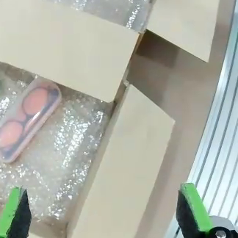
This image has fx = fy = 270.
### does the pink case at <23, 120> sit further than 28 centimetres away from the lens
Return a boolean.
True

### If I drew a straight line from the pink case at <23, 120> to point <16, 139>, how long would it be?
approx 3.6 centimetres

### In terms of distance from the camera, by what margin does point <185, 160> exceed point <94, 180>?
The gap is 13.5 centimetres.

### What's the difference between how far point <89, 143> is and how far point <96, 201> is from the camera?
Around 11.5 centimetres deeper.

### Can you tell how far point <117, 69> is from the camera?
About 39.3 centimetres.

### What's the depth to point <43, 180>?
About 43.7 centimetres from the camera.

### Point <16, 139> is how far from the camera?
I'd estimate 44.5 centimetres.

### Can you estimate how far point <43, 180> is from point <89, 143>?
roughly 10.3 centimetres

